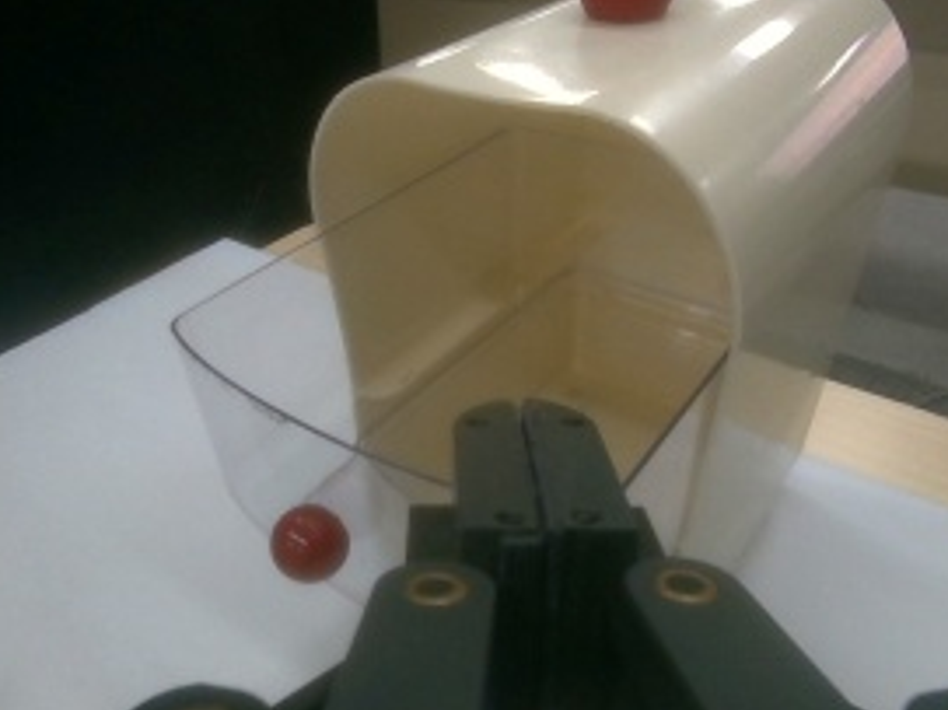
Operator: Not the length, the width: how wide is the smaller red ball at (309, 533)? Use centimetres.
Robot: approx. 1.6 centimeters
